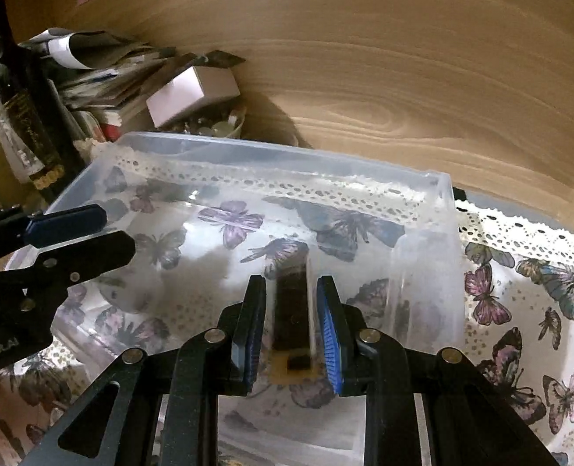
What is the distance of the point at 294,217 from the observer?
22.6cm

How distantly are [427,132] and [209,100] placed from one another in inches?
8.63

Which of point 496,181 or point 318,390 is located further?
point 496,181

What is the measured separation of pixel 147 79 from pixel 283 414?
0.30m

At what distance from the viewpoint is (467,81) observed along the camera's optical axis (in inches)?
7.05

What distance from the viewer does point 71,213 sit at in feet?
0.41

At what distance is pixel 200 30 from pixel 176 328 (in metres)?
0.29

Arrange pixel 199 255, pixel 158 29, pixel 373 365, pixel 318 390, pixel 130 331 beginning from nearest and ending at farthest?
pixel 373 365, pixel 318 390, pixel 130 331, pixel 199 255, pixel 158 29

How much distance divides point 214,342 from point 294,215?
0.16 meters

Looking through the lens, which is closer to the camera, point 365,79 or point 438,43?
point 438,43

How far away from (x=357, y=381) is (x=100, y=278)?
0.713 feet

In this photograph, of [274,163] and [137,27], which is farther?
[137,27]

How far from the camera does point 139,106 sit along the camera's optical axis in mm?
230

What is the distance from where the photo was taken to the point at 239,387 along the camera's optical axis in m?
0.07

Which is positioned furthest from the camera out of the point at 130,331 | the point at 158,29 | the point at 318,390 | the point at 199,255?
the point at 158,29

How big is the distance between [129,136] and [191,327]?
169 mm

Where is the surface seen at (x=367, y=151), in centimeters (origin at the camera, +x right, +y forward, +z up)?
(8.9, 28.0, 8.9)

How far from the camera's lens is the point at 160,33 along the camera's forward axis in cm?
23.5

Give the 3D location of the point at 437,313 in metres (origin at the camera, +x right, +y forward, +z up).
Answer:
(0.105, 0.163, -0.058)

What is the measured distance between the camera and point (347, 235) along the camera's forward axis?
0.21m

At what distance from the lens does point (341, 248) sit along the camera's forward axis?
0.20 meters

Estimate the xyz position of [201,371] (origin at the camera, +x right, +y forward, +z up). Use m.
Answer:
(-0.023, 0.064, -0.038)

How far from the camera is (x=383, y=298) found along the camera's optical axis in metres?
0.18
